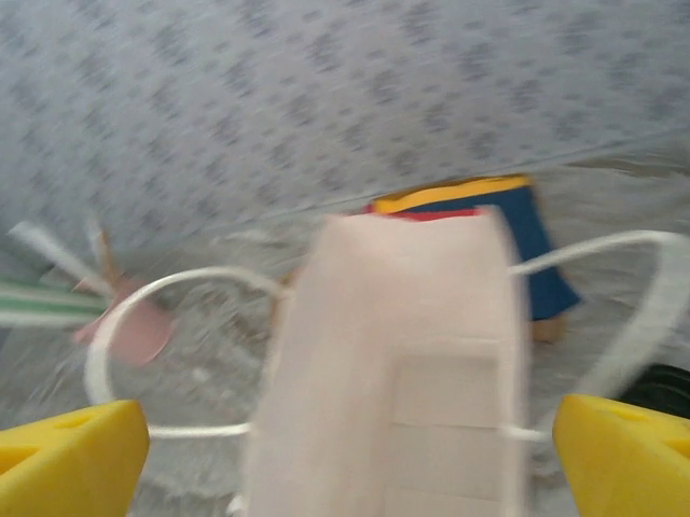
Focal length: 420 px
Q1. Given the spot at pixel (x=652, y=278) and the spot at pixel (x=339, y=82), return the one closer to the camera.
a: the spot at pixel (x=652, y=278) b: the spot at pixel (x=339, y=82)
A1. a

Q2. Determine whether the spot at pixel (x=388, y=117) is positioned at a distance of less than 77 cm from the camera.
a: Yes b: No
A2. a

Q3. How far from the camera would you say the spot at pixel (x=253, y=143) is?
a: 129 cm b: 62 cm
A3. b

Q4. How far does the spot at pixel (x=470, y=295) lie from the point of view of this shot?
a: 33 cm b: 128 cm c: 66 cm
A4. a

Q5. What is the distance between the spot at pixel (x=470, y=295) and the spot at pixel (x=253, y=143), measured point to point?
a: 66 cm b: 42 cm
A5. b

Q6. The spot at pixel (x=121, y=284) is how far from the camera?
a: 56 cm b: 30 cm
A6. a

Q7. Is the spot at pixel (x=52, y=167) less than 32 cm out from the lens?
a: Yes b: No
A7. b

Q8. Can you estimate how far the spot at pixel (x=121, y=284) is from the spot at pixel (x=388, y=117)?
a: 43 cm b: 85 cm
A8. a

